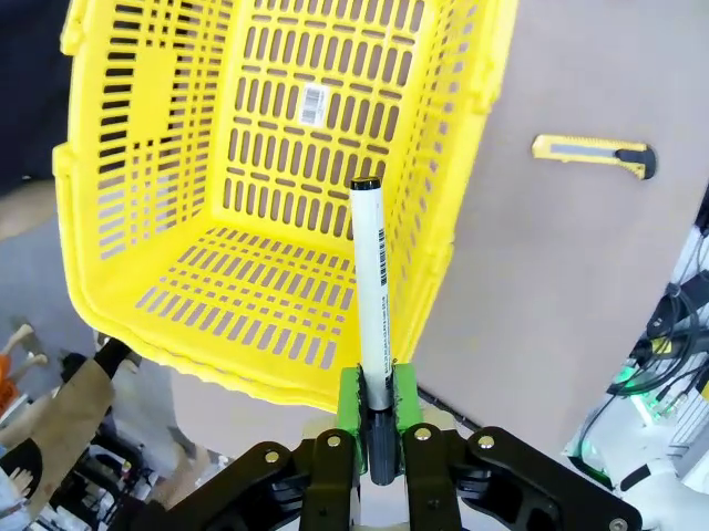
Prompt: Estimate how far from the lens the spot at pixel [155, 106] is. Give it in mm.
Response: 277 millimetres.

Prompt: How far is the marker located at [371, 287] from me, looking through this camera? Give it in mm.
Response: 125 millimetres.

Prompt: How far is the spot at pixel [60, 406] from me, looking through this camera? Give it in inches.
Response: 49.7 inches.

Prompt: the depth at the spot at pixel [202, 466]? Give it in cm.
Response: 191.9 centimetres.

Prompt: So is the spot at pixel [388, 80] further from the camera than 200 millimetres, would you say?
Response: Yep.

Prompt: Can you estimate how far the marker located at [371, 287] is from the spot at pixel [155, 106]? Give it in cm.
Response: 26.2 centimetres.

